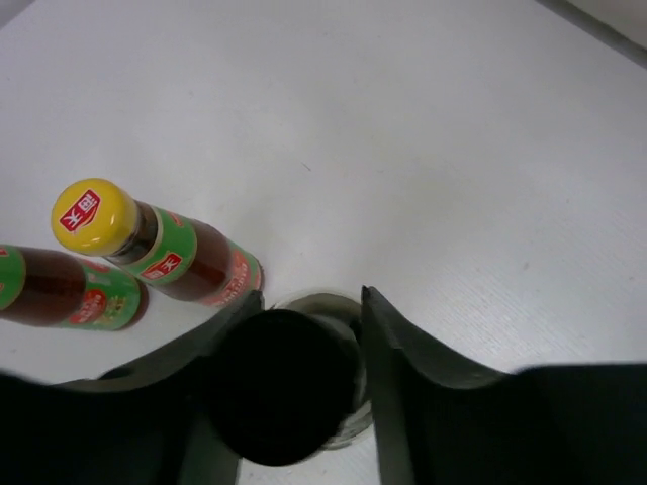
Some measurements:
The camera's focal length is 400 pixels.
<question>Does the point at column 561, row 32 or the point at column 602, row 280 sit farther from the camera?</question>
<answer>point at column 561, row 32</answer>
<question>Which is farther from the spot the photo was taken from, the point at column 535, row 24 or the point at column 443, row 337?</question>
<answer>point at column 535, row 24</answer>
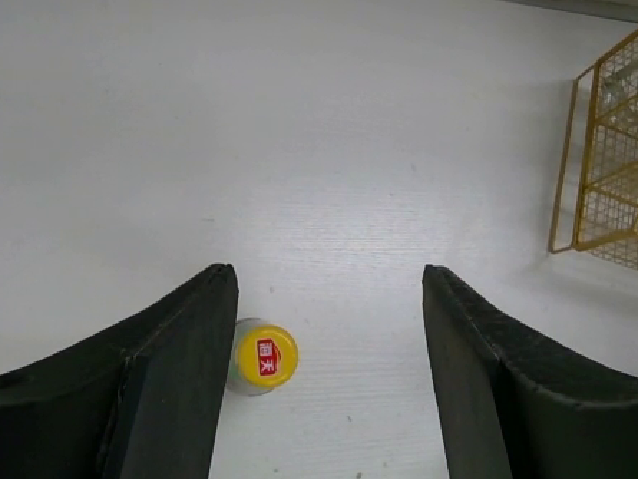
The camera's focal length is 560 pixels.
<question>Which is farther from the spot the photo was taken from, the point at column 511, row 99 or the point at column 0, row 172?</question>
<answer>point at column 511, row 99</answer>
